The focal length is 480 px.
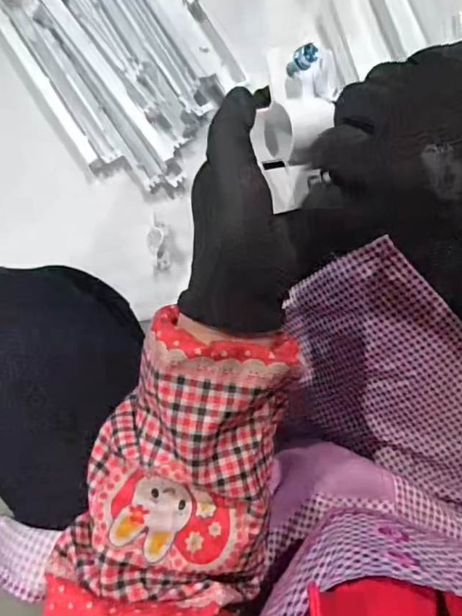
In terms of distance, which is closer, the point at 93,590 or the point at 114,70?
the point at 93,590

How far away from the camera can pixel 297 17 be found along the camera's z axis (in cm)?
79.8

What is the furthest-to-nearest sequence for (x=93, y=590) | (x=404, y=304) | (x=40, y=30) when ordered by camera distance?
(x=40, y=30) → (x=404, y=304) → (x=93, y=590)

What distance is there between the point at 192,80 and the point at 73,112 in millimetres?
196

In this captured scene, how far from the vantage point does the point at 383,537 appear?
0.226 meters

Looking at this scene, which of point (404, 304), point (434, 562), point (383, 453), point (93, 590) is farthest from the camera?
point (383, 453)

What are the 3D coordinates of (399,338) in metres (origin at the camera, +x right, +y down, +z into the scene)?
(0.126, 0.023, 0.356)

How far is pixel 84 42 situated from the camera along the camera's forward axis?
0.771 m

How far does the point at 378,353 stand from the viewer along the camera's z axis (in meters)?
0.369

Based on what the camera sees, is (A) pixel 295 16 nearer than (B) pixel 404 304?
No

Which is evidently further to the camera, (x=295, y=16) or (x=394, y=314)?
(x=295, y=16)

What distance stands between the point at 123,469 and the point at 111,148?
0.603m

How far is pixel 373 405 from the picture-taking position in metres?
0.387

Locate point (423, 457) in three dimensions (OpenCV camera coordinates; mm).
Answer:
(152, 118, 377)

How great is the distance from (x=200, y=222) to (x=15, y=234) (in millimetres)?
1057

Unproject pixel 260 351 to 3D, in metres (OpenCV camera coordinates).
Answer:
(0.016, 0.023, 0.254)

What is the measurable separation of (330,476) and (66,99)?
702 mm

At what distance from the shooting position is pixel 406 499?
1.135 ft

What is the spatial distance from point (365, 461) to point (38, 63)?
2.510ft

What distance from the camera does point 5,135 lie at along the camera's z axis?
112.5 centimetres

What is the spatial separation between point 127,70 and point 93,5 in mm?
120

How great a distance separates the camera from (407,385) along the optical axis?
369mm

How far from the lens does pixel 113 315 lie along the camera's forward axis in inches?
16.54
